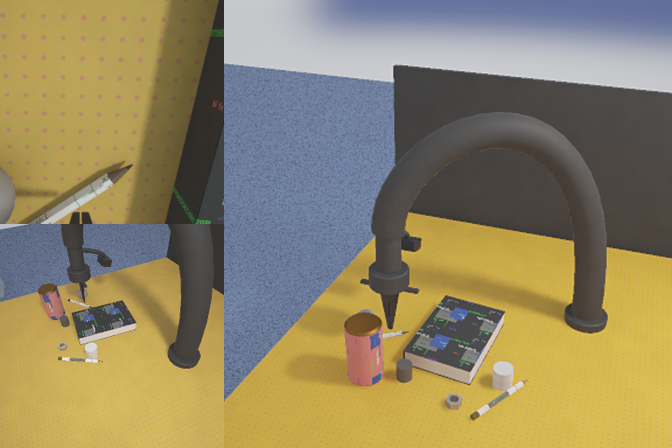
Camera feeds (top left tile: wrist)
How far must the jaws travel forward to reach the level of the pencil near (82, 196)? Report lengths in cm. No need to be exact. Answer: About 1 centimeter, forward only.
